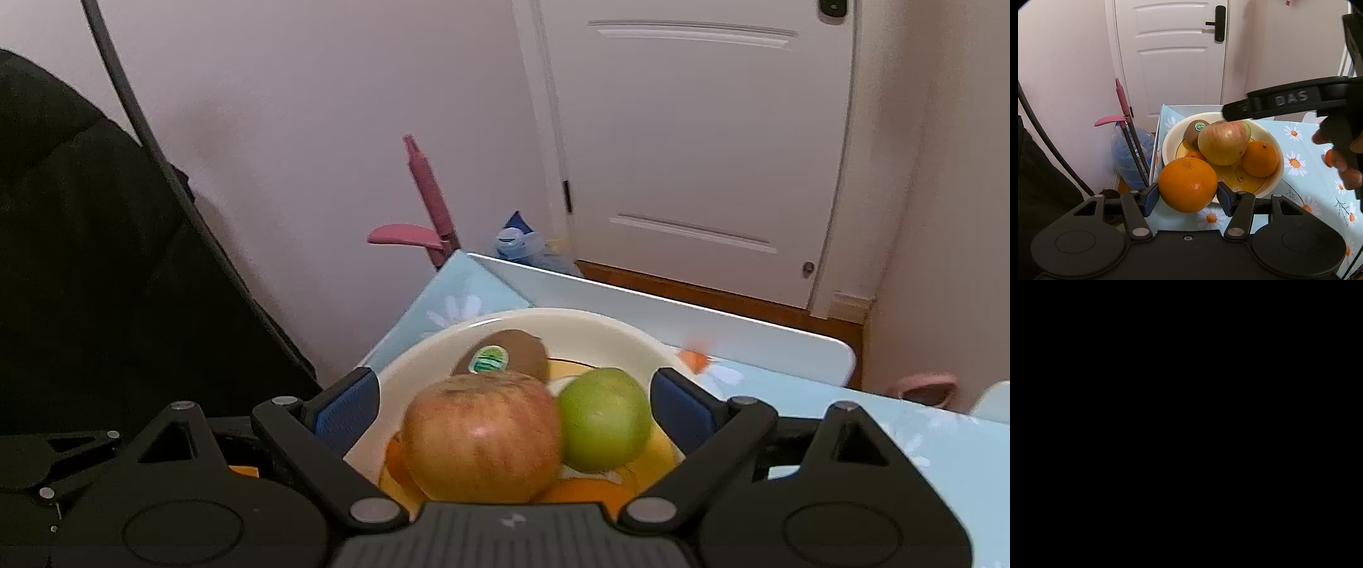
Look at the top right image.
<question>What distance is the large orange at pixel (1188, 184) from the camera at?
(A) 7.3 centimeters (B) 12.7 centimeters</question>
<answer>(B) 12.7 centimeters</answer>
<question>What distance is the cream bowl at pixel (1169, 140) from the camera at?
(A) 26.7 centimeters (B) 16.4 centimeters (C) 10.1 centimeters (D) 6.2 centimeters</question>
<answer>(A) 26.7 centimeters</answer>
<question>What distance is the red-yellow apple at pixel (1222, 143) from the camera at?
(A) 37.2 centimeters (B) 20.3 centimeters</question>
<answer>(B) 20.3 centimeters</answer>
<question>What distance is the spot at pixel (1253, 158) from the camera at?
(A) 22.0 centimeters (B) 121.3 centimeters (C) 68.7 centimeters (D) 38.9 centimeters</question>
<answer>(A) 22.0 centimeters</answer>
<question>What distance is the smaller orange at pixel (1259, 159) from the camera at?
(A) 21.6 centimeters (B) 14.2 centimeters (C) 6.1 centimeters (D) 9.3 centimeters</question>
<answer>(A) 21.6 centimeters</answer>
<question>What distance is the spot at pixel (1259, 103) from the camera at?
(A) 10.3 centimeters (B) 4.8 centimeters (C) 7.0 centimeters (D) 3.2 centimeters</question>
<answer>(A) 10.3 centimeters</answer>
